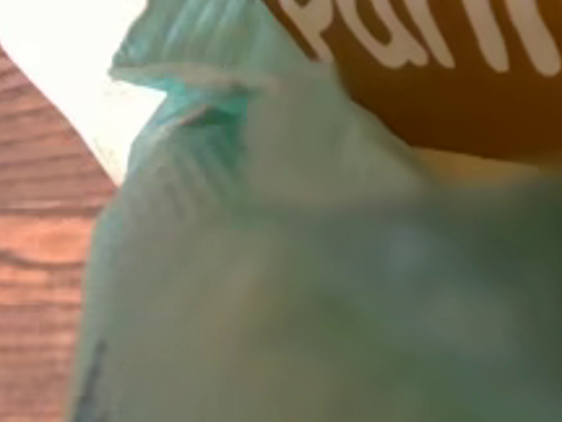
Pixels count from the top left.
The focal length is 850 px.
Report the depth value at the spot at pixel <29, 123>. -> 0.207 metres
How much distance separates the camera from the spot at pixel <71, 282>? -> 0.215 metres
What is the distance between the spot at pixel <29, 123> and the spot at pixel <63, 82>, measured point to point? -> 0.014 metres
How much distance separates the camera from the spot at pixel <89, 162>? -> 0.205 metres
So how far away from us is the spot at pixel <58, 40> in this picture? -> 0.197 metres
